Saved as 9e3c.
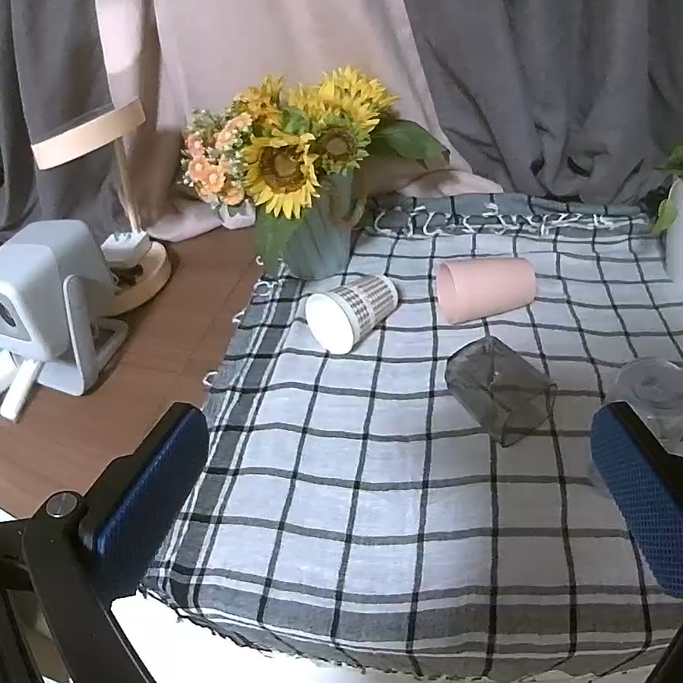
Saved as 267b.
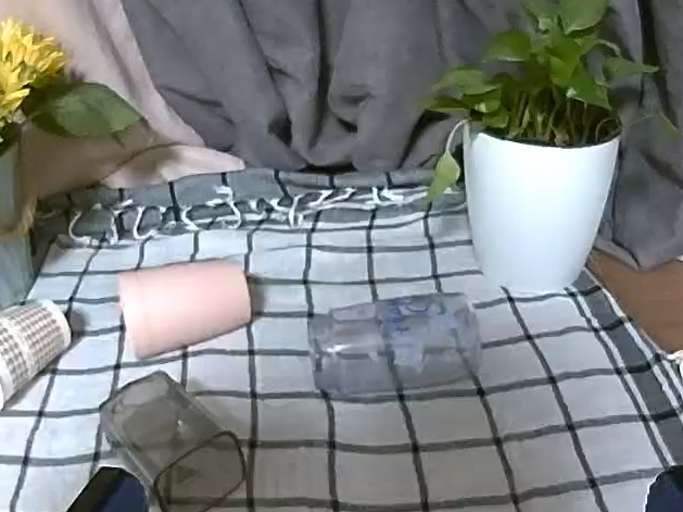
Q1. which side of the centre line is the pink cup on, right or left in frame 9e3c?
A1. right

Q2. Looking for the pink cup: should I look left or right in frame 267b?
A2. left

